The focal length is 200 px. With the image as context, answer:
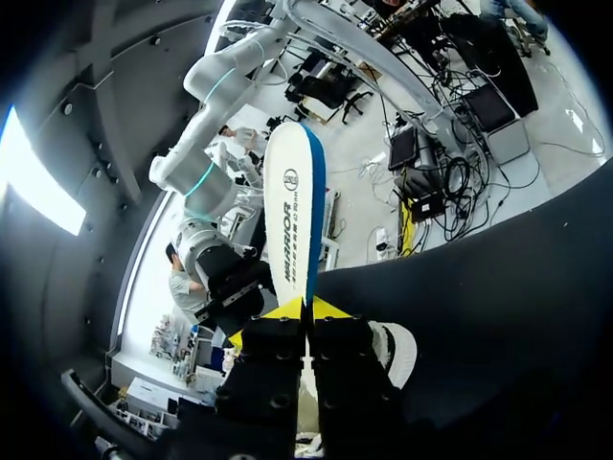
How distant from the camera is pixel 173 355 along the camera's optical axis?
3015 millimetres

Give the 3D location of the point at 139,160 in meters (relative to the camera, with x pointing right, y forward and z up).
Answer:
(-3.539, 2.973, 1.364)

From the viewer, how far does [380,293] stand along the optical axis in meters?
0.258

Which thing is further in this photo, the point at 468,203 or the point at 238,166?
the point at 238,166

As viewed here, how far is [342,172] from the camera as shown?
2326 millimetres

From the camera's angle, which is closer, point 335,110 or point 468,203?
point 468,203

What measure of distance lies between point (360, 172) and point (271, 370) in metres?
2.059

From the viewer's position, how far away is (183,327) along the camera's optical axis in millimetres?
3398

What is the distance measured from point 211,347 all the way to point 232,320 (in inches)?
173.40

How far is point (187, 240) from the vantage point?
30.6 cm

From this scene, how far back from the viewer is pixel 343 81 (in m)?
2.909

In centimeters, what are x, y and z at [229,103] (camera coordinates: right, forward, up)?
(-19.1, 39.8, 29.6)

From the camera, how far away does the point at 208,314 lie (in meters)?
0.211

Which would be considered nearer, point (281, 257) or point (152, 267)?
point (281, 257)

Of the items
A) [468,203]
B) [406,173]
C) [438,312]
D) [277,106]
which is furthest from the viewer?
[277,106]

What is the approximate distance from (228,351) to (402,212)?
1578mm

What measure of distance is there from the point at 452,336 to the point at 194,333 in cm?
455.7

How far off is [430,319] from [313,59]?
4.319 meters

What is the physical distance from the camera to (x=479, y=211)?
0.675 m

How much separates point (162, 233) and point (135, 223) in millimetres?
705

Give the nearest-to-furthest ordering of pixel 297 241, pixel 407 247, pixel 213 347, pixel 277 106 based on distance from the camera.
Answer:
1. pixel 297 241
2. pixel 407 247
3. pixel 213 347
4. pixel 277 106

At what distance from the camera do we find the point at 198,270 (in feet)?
0.873

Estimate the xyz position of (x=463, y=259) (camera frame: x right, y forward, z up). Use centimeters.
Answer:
(16.8, 17.1, -3.7)
